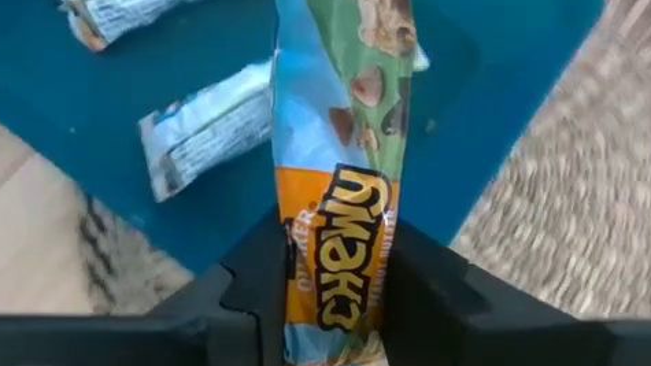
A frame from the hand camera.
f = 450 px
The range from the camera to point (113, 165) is 193 mm.
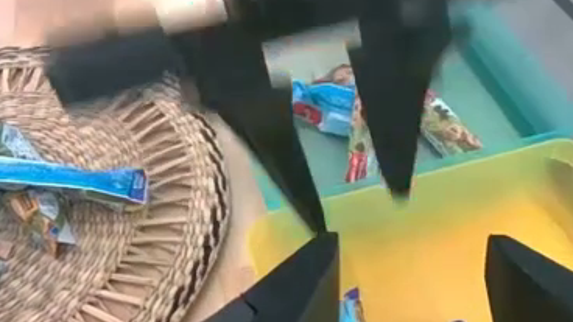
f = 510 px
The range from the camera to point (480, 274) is 353 mm.
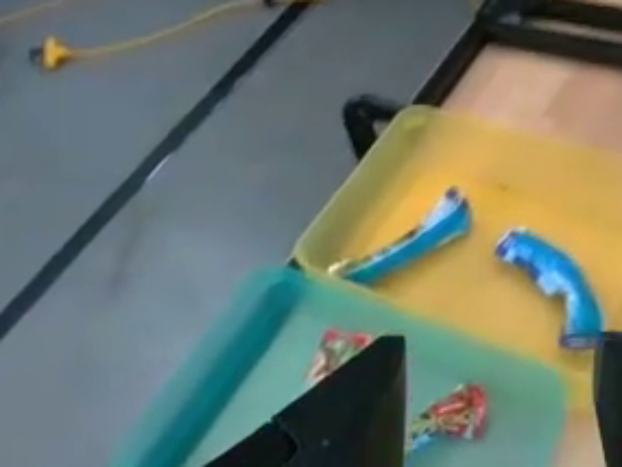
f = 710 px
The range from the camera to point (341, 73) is 2256 mm.
